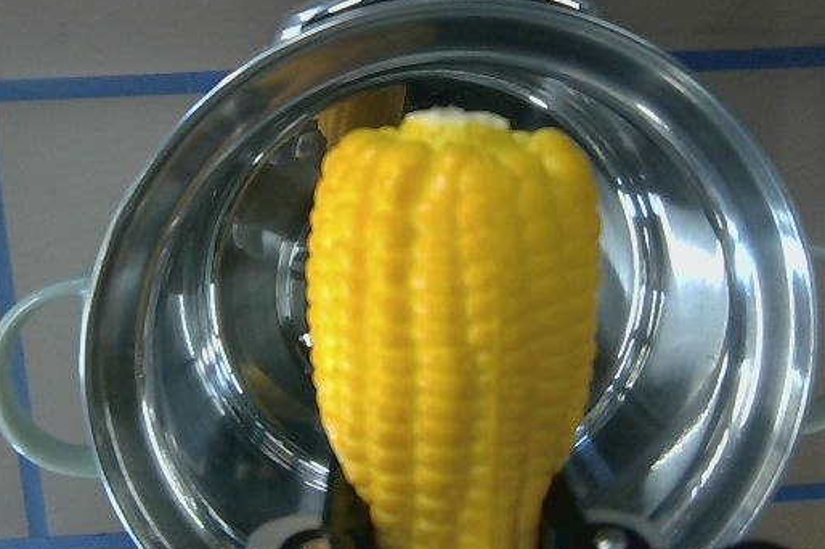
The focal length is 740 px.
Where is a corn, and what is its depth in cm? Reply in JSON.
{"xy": [453, 260], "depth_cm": 11.3}
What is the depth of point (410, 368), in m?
0.117
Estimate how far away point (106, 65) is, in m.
0.343
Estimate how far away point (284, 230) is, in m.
0.314
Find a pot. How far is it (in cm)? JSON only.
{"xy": [182, 469], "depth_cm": 25.8}
